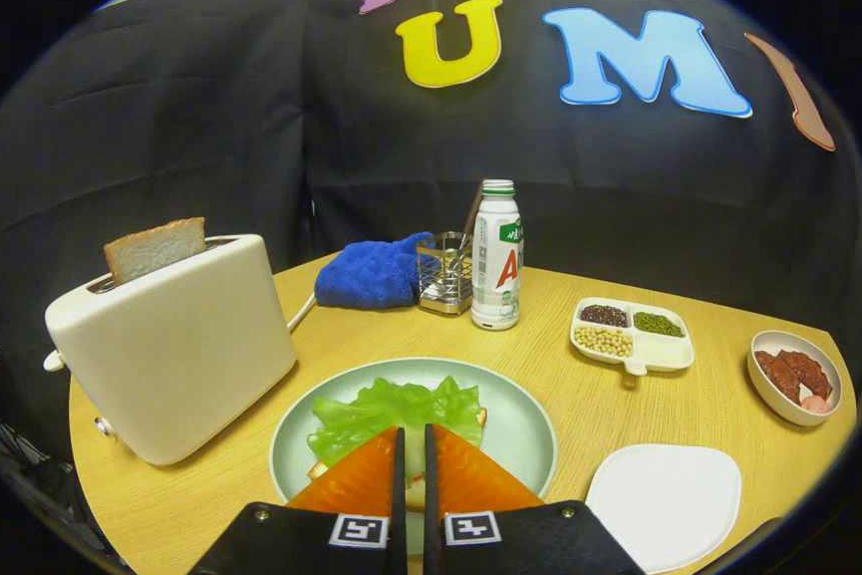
**Question:** Relative to the bottle at pixel (495, 252), does the white toaster at pixel (180, 357) belong to the background or the foreground of the shot?
**Answer:** the foreground

**Question:** Would it be correct to say the bottle at pixel (495, 252) sits farther from the lens than the white toaster at pixel (180, 357)?
**Answer:** yes

